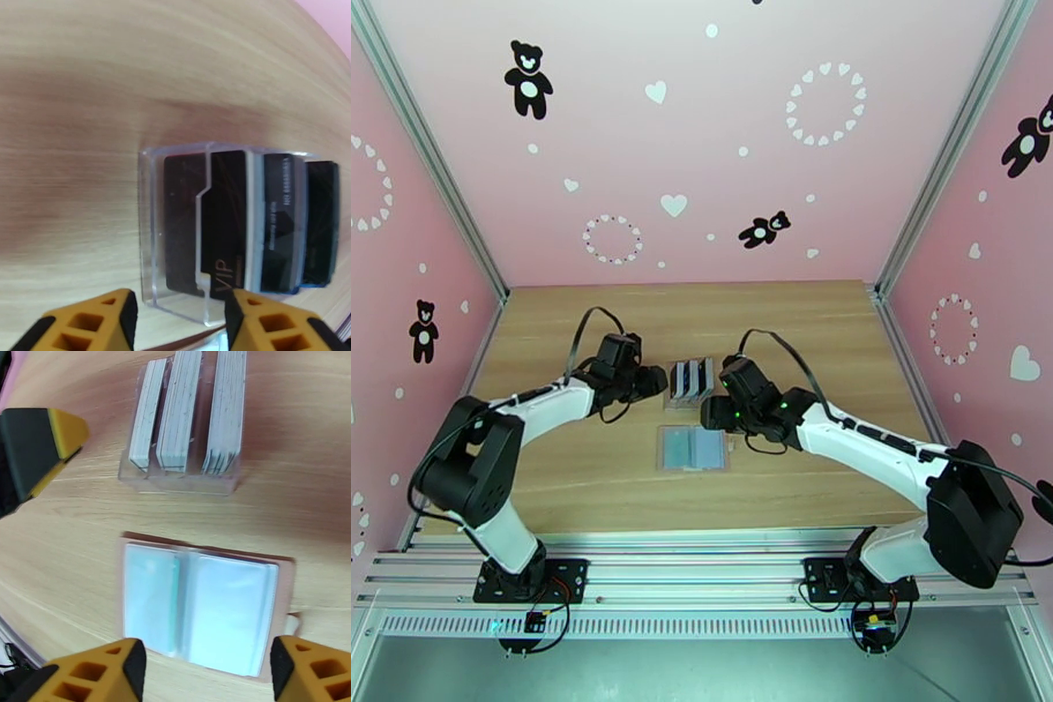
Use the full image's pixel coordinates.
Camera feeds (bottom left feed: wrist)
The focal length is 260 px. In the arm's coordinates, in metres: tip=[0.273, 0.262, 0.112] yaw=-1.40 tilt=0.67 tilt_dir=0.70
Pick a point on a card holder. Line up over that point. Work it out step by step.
Card holder: at (196, 608)
Going straight down, the gripper lands at: (259, 597)
Gap right in the picture ≈ -0.052 m
Gap up in the picture ≈ -0.012 m
Picture right, in the arm's axes = (cos(yaw), sin(yaw)) = (cos(-1.40), sin(-1.40)) = (0.170, -0.985)
Picture up, in the arm's axes = (-sin(yaw), cos(yaw)) = (0.985, 0.170)
Move = gap right · picture right + gap up · picture up = -0.052 · (0.170, -0.985) + (-0.012) · (0.985, 0.170) = (-0.021, 0.049) m
New position = tip + move = (0.273, 0.262) + (-0.021, 0.049) = (0.252, 0.311) m
Length of the move = √((-0.021)² + 0.049²) = 0.053 m
Lined up already (within 0.02 m)? 0.053 ≥ 0.02, so no
